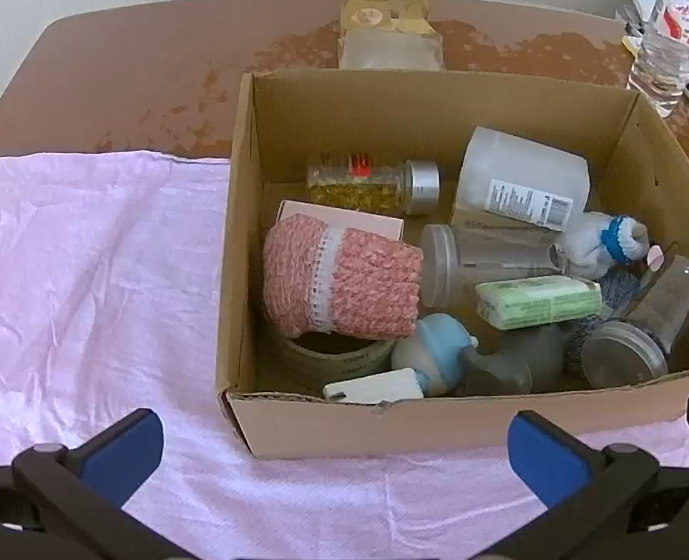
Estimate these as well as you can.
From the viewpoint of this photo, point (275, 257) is 27.1 cm away.
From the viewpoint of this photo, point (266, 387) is 30.0 cm away.
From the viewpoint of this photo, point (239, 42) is 51.7 cm away.
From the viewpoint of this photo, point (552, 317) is 27.0 cm away.
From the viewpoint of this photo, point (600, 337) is 25.7 cm away.
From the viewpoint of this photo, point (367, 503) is 27.6 cm away.
